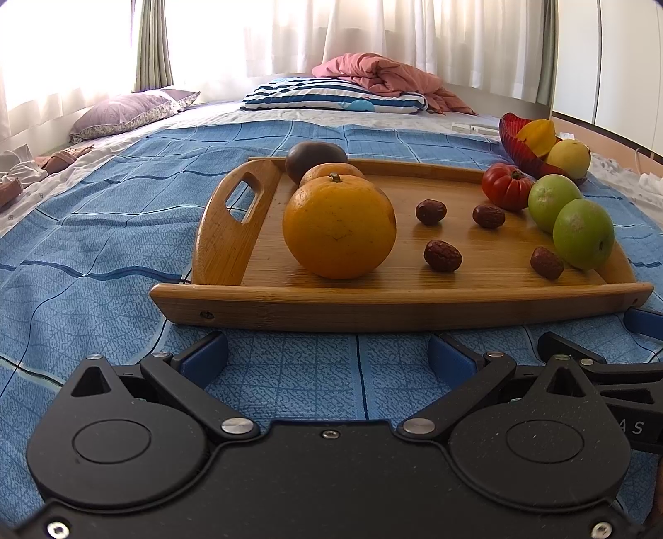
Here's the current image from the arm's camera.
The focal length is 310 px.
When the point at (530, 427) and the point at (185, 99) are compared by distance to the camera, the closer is the point at (530, 427).
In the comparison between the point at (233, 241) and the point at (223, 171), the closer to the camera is the point at (233, 241).
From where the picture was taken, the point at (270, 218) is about twenty-five centimetres away.
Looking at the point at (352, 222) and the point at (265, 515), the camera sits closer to the point at (265, 515).
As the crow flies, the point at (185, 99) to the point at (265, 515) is one hundred sixty-nine centimetres.
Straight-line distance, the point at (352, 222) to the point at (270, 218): twelve centimetres.
